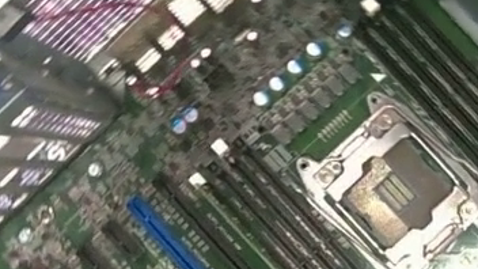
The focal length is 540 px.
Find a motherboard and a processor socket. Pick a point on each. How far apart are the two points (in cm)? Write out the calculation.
Motherboard: at (321, 178), depth ≈ 30.7 cm
Processor socket: at (390, 186), depth ≈ 30.8 cm
Difference in the image plane ≈ 4.0 cm
Depth difference = 30.8 − 30.7 = 0.1 cm
Straight-line distance = √(difference in the image plane² + depth difference²) = √(4.0² + 0.1²) = 4.0 cm
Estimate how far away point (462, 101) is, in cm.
30.7
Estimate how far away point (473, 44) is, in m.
0.308
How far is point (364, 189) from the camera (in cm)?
30.8
